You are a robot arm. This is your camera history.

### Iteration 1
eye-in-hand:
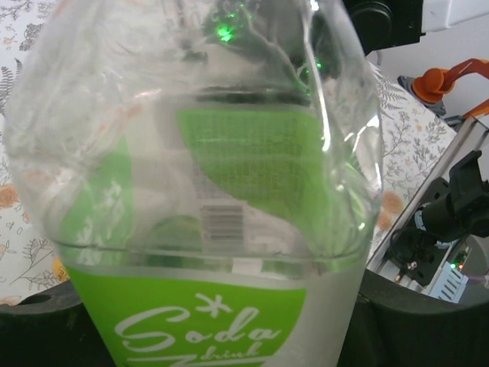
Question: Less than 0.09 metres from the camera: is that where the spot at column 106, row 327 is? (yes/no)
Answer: Yes.


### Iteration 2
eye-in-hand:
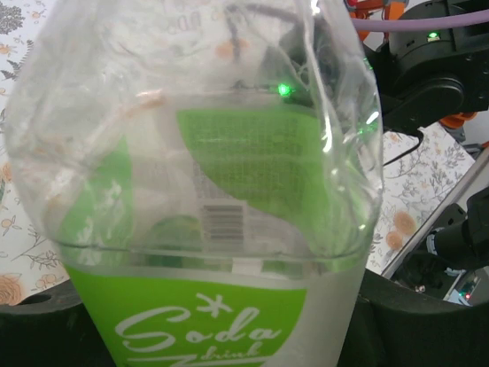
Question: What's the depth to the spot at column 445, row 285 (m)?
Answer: 0.501

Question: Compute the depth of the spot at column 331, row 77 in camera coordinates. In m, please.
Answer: 0.290

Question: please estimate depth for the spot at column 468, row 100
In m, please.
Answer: 0.253


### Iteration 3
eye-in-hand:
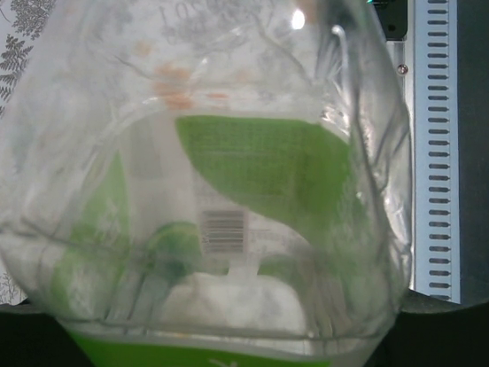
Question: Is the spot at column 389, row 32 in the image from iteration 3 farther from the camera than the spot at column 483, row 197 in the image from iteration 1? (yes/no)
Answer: No.

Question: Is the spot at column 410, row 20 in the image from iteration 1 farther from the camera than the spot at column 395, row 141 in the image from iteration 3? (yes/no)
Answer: No.

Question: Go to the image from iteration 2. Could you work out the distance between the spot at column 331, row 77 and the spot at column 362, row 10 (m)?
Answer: 0.576

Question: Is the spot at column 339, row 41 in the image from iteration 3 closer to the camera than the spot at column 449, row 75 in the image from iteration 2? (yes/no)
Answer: No.

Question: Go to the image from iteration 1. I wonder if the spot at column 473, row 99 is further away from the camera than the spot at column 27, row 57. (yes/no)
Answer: Yes.

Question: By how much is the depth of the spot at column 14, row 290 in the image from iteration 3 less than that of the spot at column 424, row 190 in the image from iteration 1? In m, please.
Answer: 0.252

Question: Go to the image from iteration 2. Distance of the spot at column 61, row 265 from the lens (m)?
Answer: 0.352

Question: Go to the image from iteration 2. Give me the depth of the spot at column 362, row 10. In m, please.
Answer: 0.757

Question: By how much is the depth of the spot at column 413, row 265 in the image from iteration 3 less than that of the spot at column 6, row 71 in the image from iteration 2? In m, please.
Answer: 0.106

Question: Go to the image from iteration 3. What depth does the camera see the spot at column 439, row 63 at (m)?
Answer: 0.347

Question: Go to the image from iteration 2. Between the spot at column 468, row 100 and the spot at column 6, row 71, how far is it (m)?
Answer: 0.506

